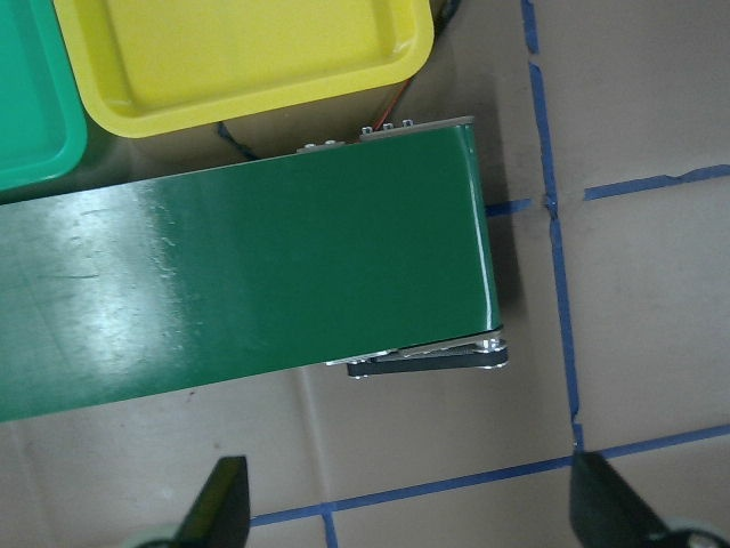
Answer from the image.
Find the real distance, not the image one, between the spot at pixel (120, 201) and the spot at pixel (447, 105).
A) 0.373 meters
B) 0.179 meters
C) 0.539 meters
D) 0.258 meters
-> D)
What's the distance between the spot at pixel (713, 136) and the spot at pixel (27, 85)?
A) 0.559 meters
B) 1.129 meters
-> A)
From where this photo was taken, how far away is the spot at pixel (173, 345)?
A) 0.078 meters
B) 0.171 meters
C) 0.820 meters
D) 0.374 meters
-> D)
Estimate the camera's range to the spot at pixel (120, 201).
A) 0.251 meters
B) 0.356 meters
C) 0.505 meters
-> B)
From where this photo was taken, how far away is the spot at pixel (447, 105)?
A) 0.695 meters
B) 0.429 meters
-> B)
